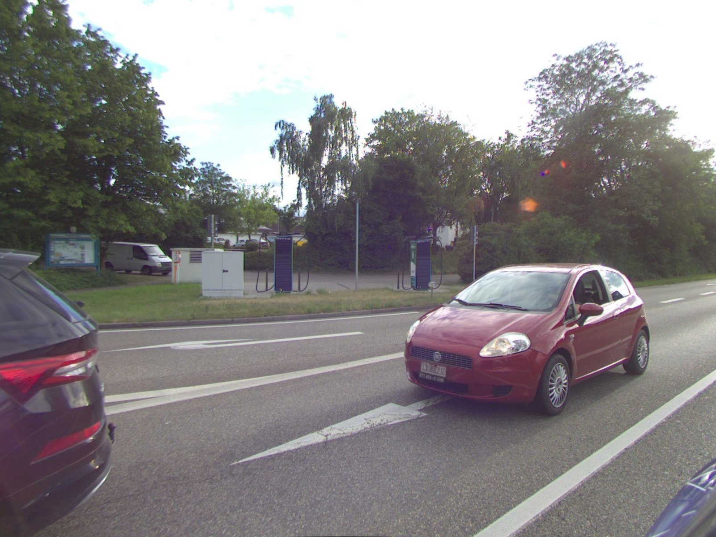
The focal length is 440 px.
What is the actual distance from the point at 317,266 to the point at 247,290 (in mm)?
17742

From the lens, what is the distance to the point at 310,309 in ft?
39.5

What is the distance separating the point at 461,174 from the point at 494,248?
21.6 m

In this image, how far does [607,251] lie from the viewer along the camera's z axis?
3445 cm

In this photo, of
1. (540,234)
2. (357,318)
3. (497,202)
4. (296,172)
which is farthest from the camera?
(497,202)

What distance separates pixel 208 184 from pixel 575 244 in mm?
36637

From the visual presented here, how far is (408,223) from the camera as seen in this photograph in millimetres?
39024

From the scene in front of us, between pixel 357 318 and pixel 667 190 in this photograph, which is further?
pixel 667 190

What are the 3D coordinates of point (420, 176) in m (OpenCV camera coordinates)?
(5.29, -7.55, 37.96)

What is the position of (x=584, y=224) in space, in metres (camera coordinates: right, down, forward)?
(16.51, -3.11, 33.03)

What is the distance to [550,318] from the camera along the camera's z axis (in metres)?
4.51

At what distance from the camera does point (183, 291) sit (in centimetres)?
1698

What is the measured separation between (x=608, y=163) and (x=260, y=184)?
50952 mm

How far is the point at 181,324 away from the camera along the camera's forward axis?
1014 centimetres

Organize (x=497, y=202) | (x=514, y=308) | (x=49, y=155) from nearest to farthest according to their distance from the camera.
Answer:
(x=514, y=308), (x=49, y=155), (x=497, y=202)

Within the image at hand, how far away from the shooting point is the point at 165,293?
16.1m

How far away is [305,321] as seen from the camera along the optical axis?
10894 millimetres

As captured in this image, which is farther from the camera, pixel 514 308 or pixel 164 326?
pixel 164 326

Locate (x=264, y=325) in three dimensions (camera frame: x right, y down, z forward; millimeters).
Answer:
(-2170, 1253, 10185)

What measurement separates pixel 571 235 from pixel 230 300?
22.7 meters

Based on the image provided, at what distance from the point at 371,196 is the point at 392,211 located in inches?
124

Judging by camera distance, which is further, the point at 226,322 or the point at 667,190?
the point at 667,190

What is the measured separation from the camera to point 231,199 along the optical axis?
46014mm
